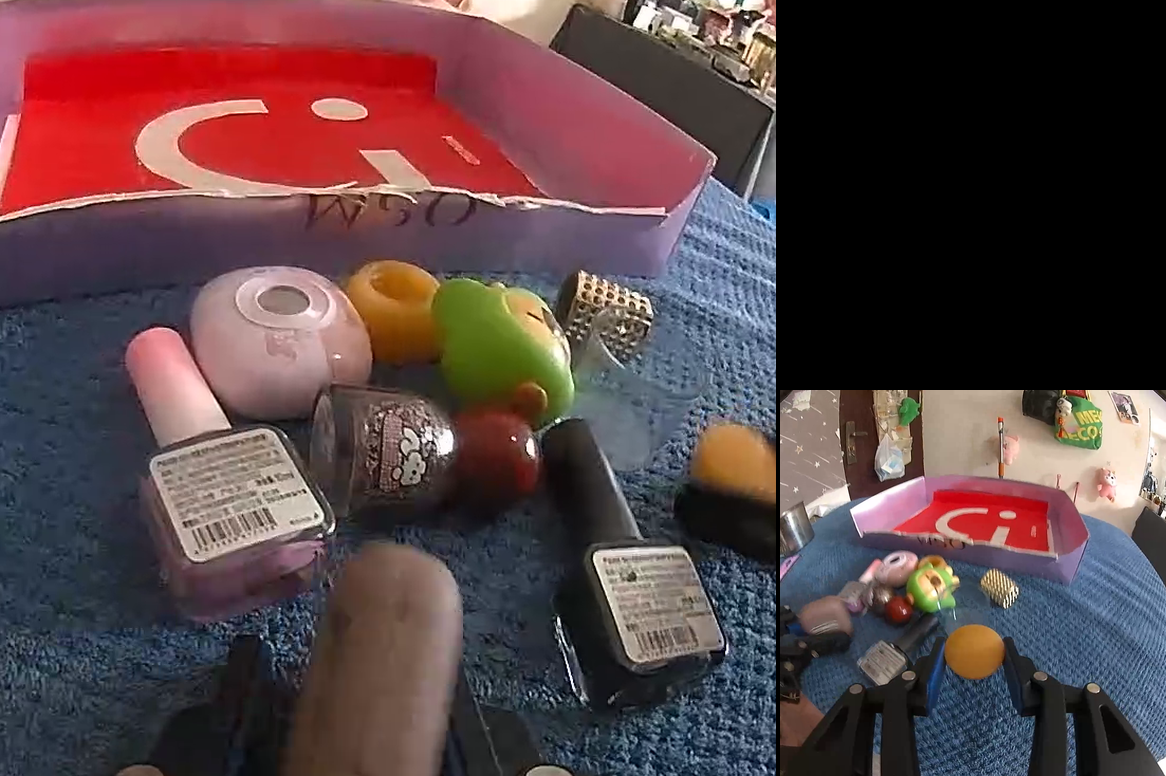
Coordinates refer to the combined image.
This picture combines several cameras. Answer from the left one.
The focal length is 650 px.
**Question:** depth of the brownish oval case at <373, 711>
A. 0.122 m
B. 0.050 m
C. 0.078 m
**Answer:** C

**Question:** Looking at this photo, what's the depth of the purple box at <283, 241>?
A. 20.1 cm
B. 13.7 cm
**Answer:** A

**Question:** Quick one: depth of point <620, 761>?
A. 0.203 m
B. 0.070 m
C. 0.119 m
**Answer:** C

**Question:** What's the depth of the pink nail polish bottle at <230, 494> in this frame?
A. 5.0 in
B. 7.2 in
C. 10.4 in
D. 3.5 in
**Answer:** A

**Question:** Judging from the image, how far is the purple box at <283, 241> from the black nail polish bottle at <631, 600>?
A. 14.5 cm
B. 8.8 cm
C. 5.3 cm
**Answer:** A

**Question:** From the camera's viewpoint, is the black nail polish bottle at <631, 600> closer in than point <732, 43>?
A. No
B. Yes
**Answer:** B

